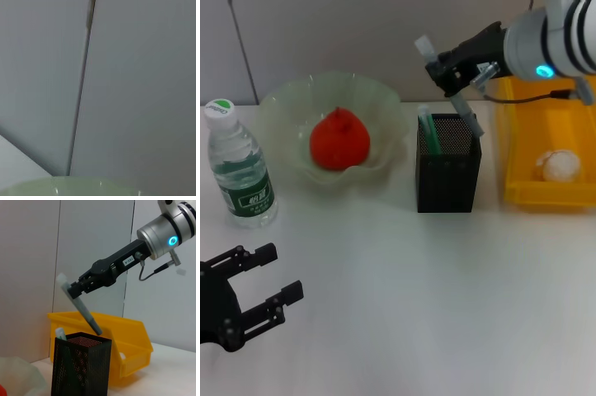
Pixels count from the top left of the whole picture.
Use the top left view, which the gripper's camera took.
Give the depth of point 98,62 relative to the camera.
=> Around 0.438 meters.
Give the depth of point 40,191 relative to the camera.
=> Around 0.430 meters.
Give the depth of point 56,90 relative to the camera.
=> Around 0.487 meters.
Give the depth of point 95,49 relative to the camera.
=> Around 0.435 meters.
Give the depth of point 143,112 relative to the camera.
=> Around 0.420 meters.
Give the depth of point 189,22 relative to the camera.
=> Around 0.362 meters.
